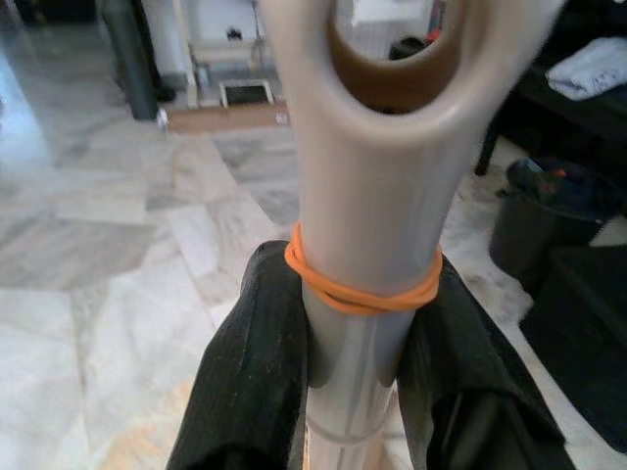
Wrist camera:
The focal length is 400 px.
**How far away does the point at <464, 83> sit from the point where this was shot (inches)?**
Somewhere near 2.8 in.

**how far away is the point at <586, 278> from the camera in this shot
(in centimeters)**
Around 86.7 cm.

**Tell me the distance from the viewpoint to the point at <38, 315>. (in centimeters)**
Its depth is about 103.9 cm.

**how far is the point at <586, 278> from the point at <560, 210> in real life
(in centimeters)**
About 21.4 cm.

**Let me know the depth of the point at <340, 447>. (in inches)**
Maybe 4.1 in.

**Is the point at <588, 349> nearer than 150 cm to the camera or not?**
yes

